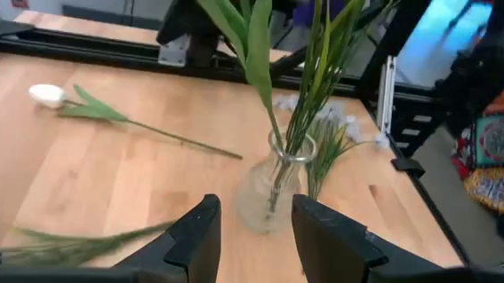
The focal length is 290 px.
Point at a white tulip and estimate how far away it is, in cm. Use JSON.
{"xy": [48, 94], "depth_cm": 41.6}
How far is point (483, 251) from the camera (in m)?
1.53
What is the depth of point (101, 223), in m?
0.33
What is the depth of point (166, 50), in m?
0.57
